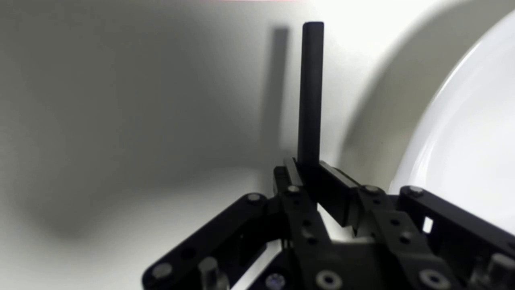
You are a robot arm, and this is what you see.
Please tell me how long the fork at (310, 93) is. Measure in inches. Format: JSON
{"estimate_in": 2.9}
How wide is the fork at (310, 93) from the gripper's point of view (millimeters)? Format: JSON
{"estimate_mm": 11}
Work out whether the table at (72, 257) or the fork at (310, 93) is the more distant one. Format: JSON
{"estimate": "table"}
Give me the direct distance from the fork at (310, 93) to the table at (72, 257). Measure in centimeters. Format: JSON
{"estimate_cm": 19.6}
